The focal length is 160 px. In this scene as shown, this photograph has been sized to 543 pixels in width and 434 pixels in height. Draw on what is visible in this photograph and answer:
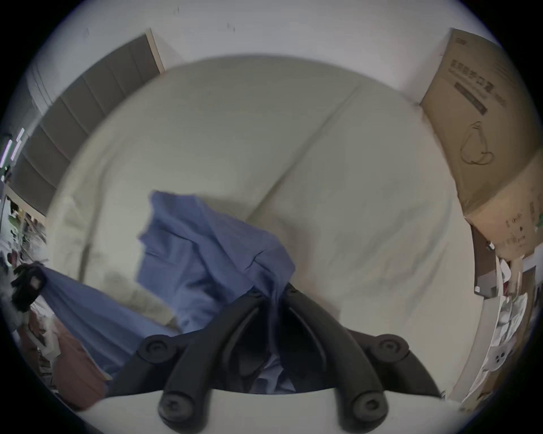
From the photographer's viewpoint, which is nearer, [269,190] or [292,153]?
[269,190]

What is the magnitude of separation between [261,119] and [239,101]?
0.315ft

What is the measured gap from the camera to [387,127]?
260mm

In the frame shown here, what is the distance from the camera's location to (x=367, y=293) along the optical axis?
5.71 inches

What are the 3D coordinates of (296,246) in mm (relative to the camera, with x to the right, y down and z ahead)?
(26, 31, 167)

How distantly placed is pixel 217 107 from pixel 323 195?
0.930 feet

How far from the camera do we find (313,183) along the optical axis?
0.196 metres

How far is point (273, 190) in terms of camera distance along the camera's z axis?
19.2 cm

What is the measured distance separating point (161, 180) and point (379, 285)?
1.071 feet

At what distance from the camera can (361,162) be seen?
21.2 cm

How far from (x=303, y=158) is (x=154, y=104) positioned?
50.1 cm

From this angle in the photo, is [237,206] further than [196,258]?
Yes

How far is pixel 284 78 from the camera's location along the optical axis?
0.335 meters

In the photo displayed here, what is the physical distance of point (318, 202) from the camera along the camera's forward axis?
0.611 feet

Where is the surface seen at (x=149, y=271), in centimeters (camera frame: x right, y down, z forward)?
(-14.0, 6.3, 14.4)

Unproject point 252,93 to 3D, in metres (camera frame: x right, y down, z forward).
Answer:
(-0.043, -0.284, 0.294)

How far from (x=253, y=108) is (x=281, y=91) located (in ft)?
0.328

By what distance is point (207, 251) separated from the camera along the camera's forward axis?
13.9 cm

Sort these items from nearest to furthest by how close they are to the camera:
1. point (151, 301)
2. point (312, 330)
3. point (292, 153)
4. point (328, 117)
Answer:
point (312, 330) < point (151, 301) < point (292, 153) < point (328, 117)

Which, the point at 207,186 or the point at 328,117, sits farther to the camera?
the point at 328,117

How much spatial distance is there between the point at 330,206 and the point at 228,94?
0.344 m

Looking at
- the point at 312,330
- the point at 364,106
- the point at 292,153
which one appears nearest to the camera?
the point at 312,330

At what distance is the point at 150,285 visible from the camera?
5.52 inches
